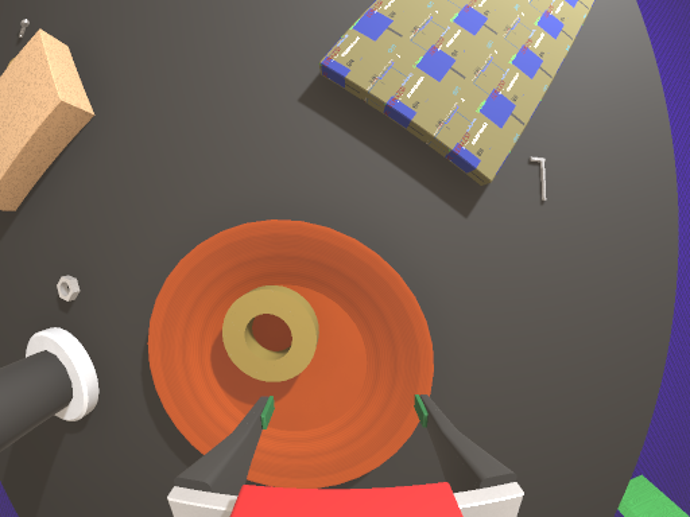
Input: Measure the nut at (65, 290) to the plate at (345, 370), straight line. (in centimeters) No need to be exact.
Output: I get 25 cm.
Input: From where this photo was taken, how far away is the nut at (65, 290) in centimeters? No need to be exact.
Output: 24 cm or so.
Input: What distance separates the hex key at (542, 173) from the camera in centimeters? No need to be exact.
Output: Roughly 23 cm.
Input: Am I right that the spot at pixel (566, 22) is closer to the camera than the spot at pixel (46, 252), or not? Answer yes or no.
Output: yes
